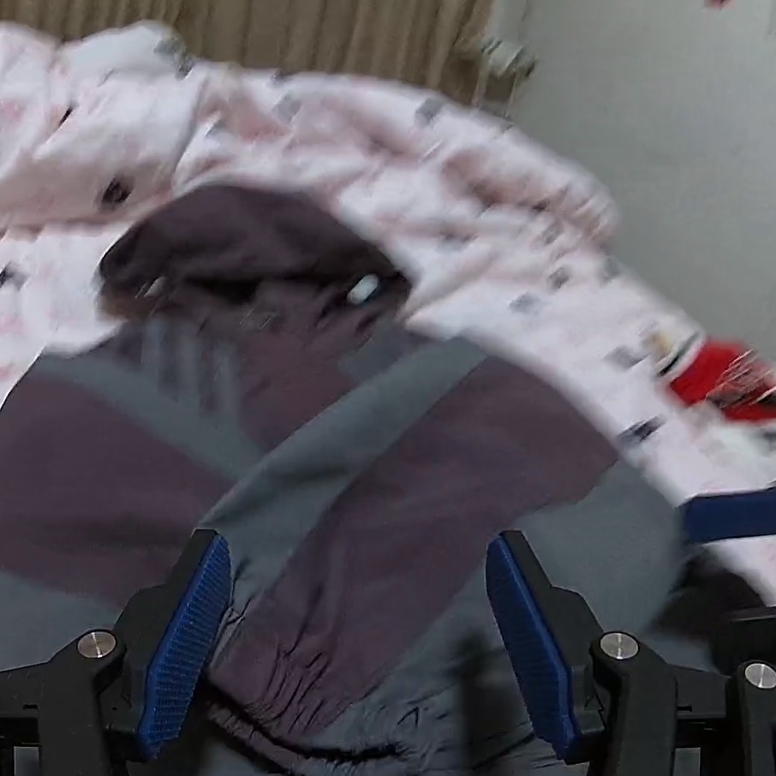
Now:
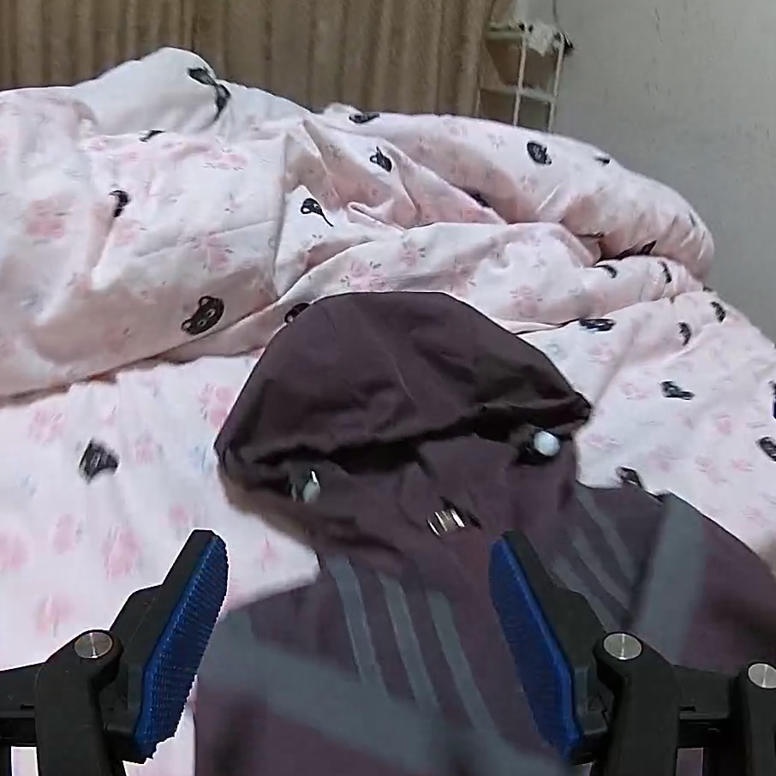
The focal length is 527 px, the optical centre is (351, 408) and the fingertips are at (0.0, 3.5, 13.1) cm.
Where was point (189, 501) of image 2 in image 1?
[68, 308]
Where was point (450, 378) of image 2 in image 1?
[294, 245]
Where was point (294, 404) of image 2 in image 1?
[162, 243]
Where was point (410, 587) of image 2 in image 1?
[203, 334]
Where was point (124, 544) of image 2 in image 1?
[10, 323]
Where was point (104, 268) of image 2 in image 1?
[45, 147]
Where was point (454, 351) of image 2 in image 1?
[301, 228]
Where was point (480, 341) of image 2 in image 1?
[323, 224]
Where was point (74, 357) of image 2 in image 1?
[11, 209]
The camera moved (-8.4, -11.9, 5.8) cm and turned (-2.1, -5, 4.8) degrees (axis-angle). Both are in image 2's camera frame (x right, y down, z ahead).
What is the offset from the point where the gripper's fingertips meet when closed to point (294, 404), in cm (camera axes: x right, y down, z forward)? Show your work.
Match in image 1: (162, 243)
Lens distortion: too large to triangulate
Depth by eye ≈ 29.9 cm
Right of the camera = (x - centre x) × depth / focal length = (294 - 351) × 29.9 / 527 = -3.2 cm
Down from the camera = (y - centre y) × depth / focal length = (404 - 408) × 29.9 / 527 = -0.2 cm
Offset = (right, down, depth) - fingertips = (-3.2, -0.2, 29.9) - (0.0, 3.5, 13.1) = (-3.2, -3.7, 16.8) cm
Between the fingers? no
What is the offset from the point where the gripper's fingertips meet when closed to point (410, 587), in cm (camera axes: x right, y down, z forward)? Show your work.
Match in image 1: (203, 334)
Lens distortion: small
With the camera's turn undone = (203, 334) rotated by (2.1, 5, -4.8) degrees = (245, 327)
Disparity in y = 327 - 587 = -260 px
Pixels from centre = 327 - 408 = -81 px
Depth = (focal length × move down - pixels from centre × move ahead) / disparity = (527 × (-11.9) - (-81) × 5.8) / (-260) = (-6271.3 - (-469.8)) / (-260) = -5801.5 / (-260) = 22.3 cm
Right of the camera ≈ 2.6 cm
Down from the camera ≈ 7.9 cm
Offset = (right, down, depth) - fingertips = (2.6, 7.9, 22.3) - (0.0, 3.5, 13.1) = (2.6, 4.4, 9.2) cm
Between the fingers? no
